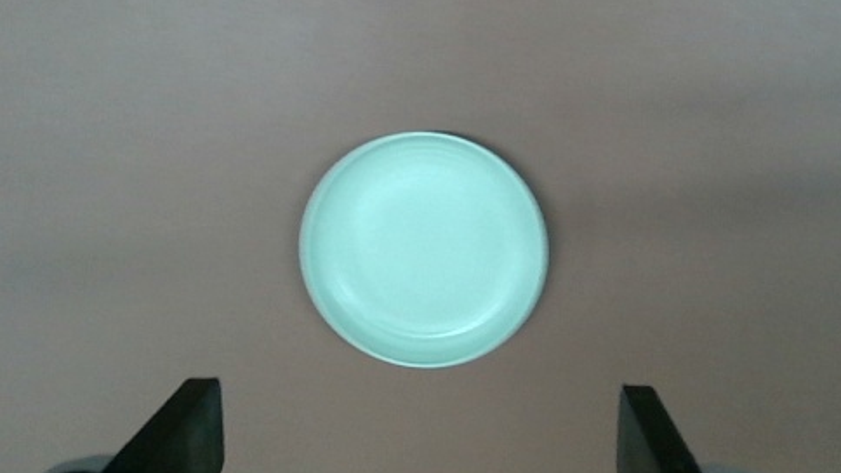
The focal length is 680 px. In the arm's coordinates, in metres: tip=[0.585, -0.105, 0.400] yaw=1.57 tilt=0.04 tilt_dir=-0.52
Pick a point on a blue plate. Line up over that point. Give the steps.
Blue plate: at (421, 230)
Going straight down, the gripper lands at: (461, 180)
Error right in the image ≈ -0.035 m
Error up in the image ≈ -0.042 m
Image right, in the arm's axes = (cos(yaw), sin(yaw)) = (cos(1.57), sin(1.57)) = (0.001, 1.000)
Image up, in the arm's axes = (-sin(yaw), cos(yaw)) = (-1.000, 0.001)
Move = error right × image right + error up × image up = -0.035 × (0.001, 1.000) + (-0.042) × (-1.000, 0.001) = (0.042, -0.035) m
Target = tip + move = (0.585, -0.105) + (0.042, -0.035) = (0.627, -0.140) m
Distance to move = √(0.042² + (-0.035)²) = 0.055 m
Lined up before moving (within 0.02 m)? 0.055 ≥ 0.02, so no
